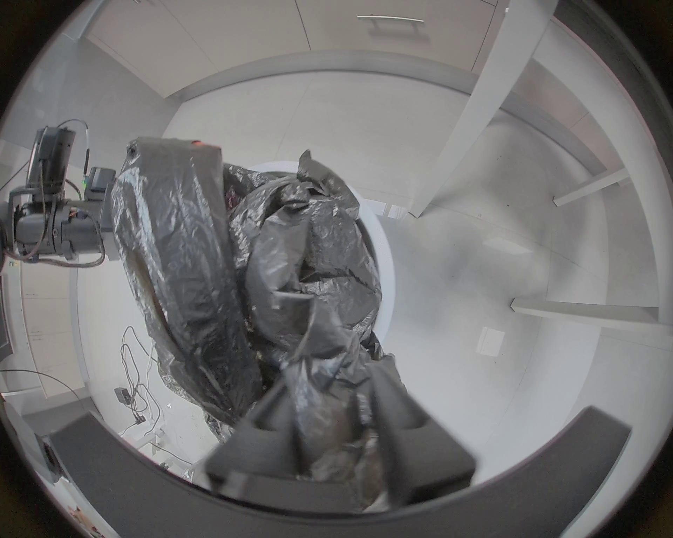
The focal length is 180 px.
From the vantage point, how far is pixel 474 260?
1.136 feet

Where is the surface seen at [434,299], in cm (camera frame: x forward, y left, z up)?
(35.7, -21.0, -6.5)

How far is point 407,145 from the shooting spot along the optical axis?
376 millimetres

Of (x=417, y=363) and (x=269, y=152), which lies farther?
(x=269, y=152)

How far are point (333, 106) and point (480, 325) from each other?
0.686 metres

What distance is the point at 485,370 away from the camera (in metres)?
0.329

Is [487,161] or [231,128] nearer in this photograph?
[487,161]

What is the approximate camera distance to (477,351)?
13.23 inches

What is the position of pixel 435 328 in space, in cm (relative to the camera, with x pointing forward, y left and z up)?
(35.4, -21.6, -12.8)

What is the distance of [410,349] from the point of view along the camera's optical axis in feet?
1.181

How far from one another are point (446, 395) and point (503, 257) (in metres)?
0.357

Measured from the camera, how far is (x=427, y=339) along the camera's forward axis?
35.6 centimetres

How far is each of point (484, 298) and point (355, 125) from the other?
0.532 m

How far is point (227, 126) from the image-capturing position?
465 mm

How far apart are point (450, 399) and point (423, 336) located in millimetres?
196

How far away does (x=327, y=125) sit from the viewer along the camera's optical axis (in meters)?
0.409

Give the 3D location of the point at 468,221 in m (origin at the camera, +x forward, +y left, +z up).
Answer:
(0.350, -0.301, 0.109)

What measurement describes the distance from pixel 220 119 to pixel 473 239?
0.889 m

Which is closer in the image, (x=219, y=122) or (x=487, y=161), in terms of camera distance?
(x=487, y=161)

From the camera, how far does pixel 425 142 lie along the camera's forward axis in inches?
14.54

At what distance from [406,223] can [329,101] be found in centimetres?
43.0
